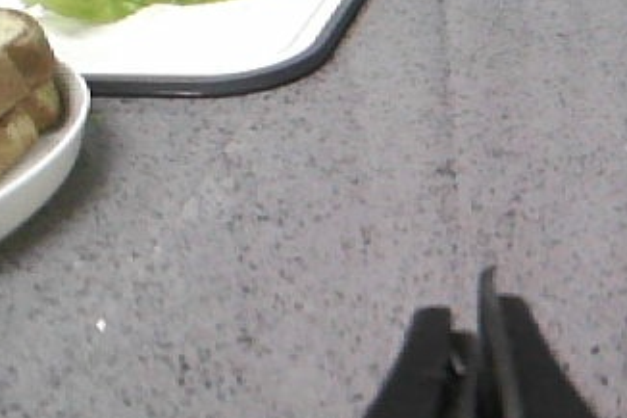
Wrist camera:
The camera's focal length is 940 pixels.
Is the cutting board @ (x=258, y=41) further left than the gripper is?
yes
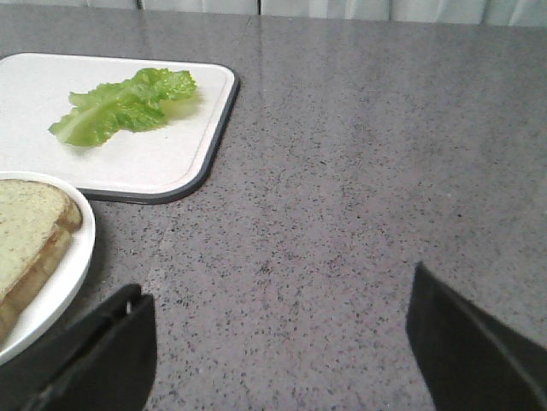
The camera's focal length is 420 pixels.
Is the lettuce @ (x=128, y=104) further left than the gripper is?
yes
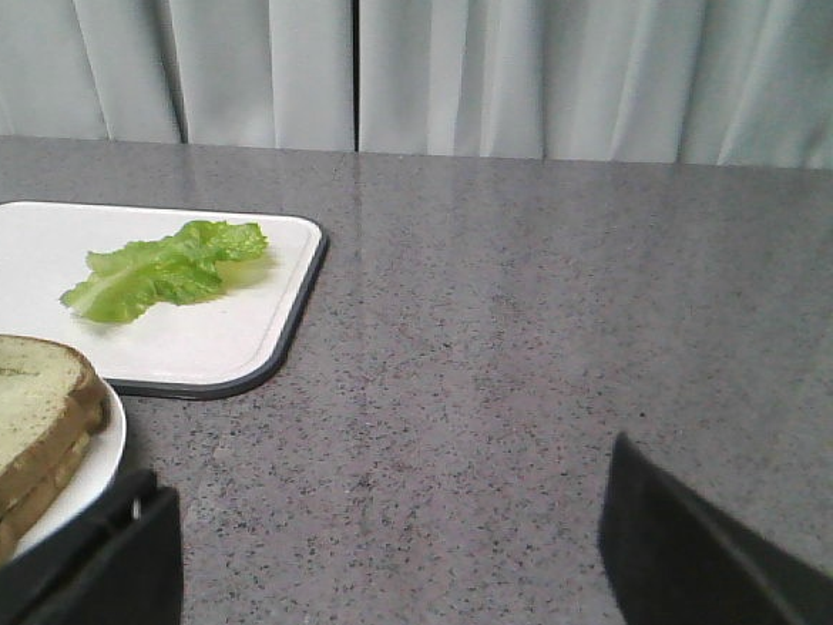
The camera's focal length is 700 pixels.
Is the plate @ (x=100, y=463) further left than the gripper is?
yes
